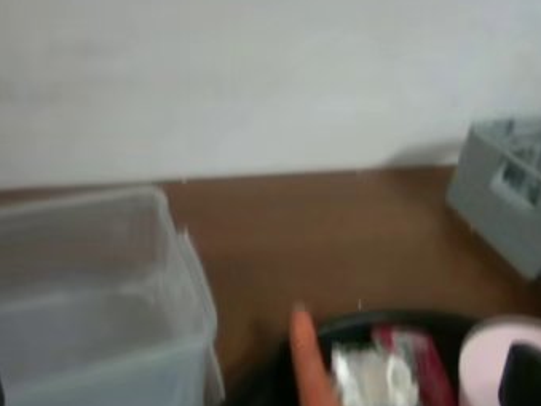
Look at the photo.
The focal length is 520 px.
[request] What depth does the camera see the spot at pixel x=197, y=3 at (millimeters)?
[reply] 553
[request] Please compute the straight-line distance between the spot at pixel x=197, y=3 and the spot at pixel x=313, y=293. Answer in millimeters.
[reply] 329
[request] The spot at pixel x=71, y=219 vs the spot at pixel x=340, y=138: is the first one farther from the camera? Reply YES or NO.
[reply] NO
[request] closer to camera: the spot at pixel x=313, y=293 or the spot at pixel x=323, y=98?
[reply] spot at pixel x=313, y=293
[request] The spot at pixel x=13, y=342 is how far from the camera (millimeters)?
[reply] 429
